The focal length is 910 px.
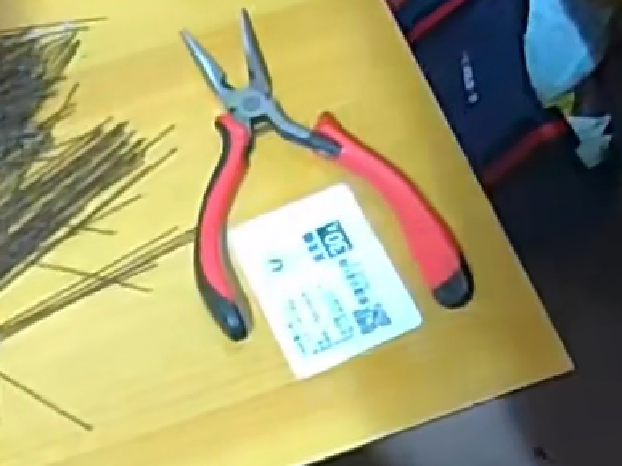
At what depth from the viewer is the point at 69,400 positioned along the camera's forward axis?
0.31 meters

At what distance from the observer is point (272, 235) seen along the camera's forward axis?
0.34 m

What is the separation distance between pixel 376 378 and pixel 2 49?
0.636 feet

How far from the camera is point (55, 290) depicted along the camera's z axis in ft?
1.06

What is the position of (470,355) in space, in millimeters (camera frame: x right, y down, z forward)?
(53, 42, 329)

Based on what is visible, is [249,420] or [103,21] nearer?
[249,420]

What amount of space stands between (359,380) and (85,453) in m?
0.10

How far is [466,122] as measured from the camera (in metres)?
0.74

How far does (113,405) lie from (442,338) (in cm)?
11.7

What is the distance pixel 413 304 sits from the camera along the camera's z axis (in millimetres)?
335

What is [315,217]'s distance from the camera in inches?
13.57

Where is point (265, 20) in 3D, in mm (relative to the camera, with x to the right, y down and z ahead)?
(-18, -87, 371)

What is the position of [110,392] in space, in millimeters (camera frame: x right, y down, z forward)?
(-70, 56, 315)

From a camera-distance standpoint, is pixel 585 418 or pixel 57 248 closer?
pixel 57 248

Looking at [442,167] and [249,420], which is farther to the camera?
[442,167]

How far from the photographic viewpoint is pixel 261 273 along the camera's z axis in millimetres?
334

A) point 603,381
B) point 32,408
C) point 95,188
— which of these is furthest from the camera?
point 603,381

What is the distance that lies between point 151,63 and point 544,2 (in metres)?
0.53

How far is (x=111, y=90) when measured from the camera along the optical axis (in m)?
0.35

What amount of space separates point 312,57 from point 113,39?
81mm

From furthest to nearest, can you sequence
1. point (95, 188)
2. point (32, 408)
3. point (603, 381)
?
point (603, 381), point (95, 188), point (32, 408)

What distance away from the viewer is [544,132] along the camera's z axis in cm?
67.7

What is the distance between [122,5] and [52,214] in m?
0.10
